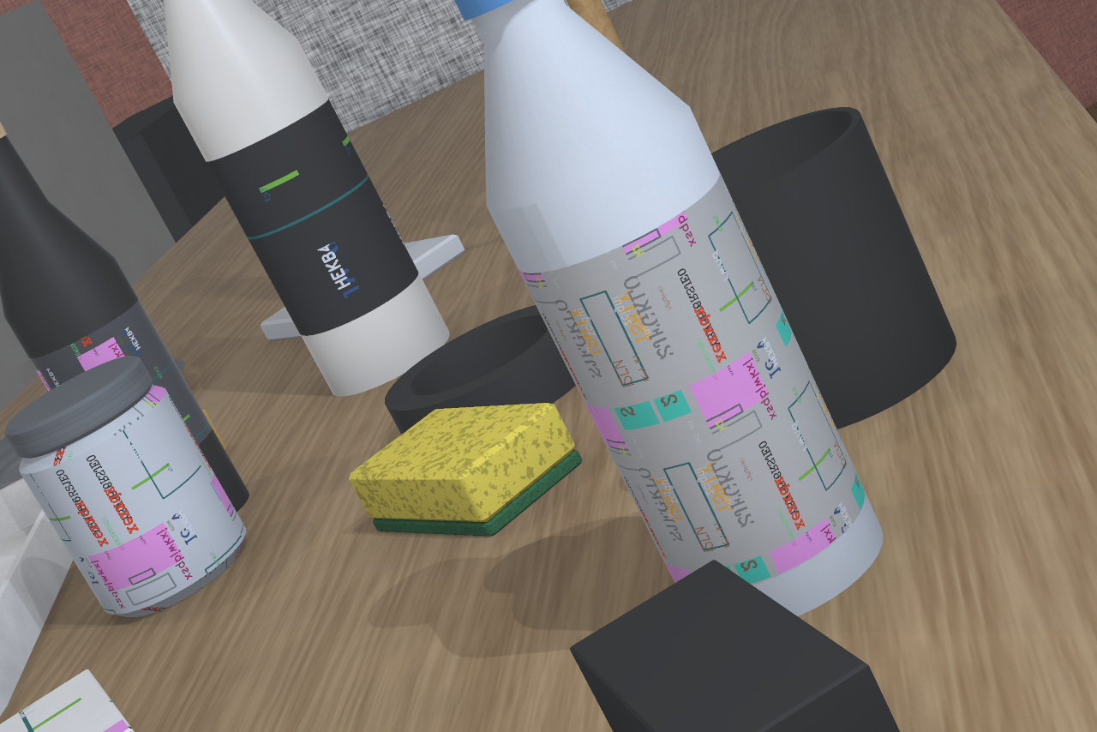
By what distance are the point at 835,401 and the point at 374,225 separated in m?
0.402

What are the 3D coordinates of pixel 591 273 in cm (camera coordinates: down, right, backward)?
(-2.6, 1.2, -48.9)

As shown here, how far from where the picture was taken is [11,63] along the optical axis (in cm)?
196.1

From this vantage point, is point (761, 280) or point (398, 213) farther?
point (398, 213)

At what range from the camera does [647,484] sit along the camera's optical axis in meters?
0.519

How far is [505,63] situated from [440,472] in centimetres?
24.4

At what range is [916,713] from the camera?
1.464 feet

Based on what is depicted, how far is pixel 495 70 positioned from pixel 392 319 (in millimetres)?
485

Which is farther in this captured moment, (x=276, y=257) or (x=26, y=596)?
(x=276, y=257)

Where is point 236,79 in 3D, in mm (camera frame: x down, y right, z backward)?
(-151, -165, -923)

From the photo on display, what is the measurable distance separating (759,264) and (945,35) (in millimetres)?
660

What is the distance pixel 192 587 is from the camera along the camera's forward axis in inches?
31.14

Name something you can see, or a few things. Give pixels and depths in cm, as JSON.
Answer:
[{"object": "sponge", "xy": [466, 470], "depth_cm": 68.5}]

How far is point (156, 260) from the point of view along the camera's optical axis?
2.113 meters

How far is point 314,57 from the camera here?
2.060m

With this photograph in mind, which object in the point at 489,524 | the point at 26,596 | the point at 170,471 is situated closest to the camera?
the point at 489,524

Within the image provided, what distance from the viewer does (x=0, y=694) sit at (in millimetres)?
771

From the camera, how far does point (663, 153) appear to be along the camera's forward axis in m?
0.485
